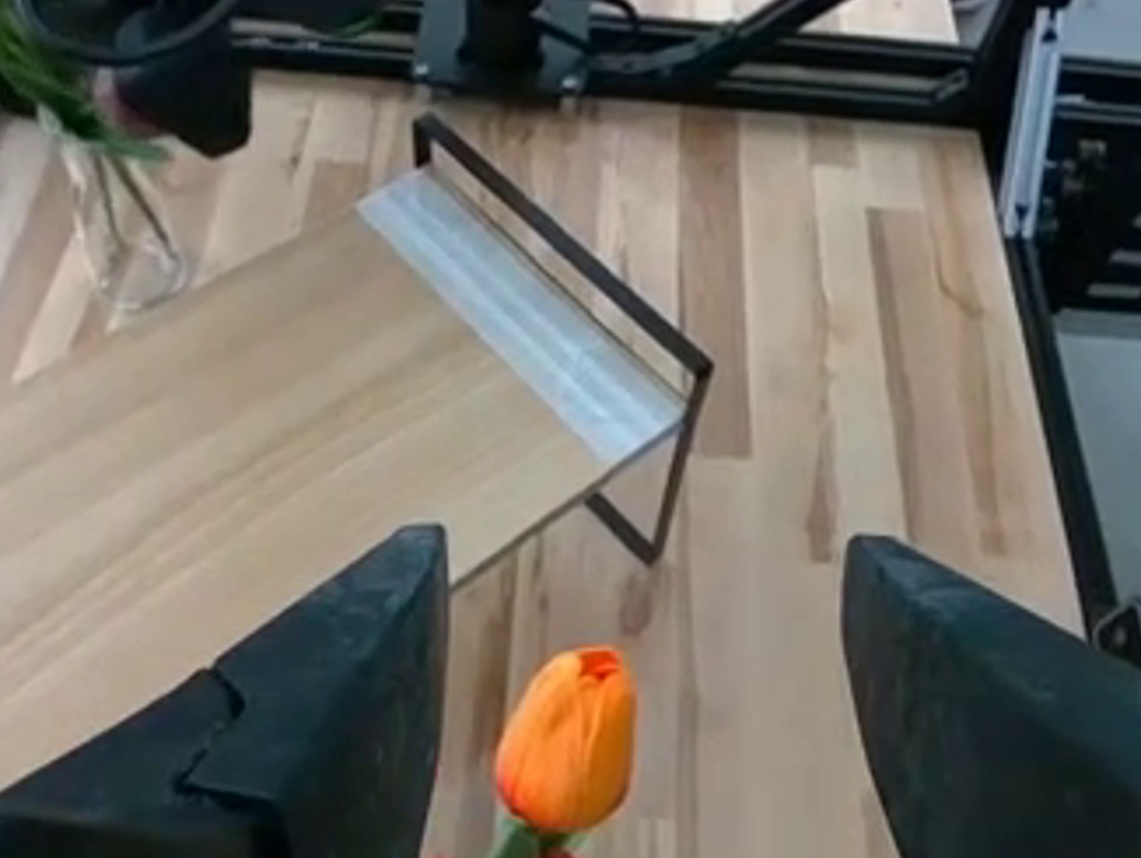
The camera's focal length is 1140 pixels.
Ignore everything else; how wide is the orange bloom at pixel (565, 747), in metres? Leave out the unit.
0.031
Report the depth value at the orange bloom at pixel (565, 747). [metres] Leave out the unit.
0.266
